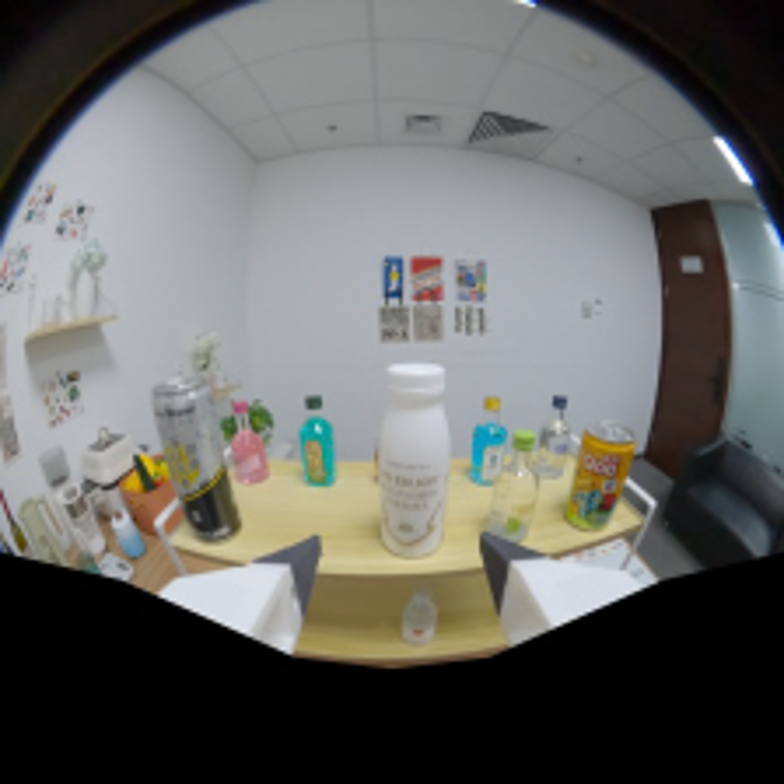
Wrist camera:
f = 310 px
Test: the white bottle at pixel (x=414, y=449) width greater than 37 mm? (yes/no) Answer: Yes
